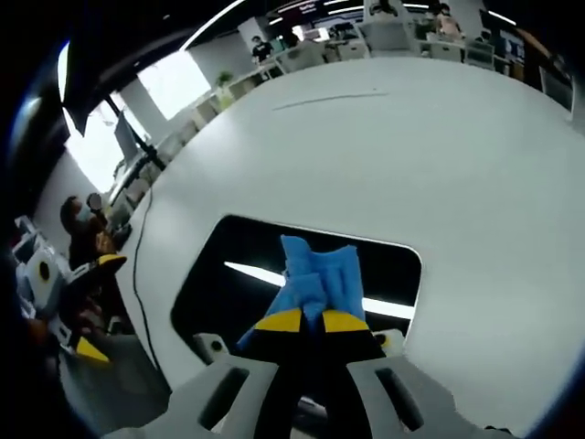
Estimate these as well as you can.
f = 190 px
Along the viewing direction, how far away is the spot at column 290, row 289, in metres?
0.110 m
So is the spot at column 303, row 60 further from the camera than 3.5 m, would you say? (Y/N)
N
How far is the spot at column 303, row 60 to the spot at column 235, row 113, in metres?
1.472 m
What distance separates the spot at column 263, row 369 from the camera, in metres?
0.056 m
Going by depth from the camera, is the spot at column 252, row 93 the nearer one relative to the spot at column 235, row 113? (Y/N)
N
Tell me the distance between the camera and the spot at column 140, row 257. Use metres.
0.295 m
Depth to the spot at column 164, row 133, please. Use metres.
3.342 m
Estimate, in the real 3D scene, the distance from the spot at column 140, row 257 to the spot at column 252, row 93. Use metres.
0.860 m
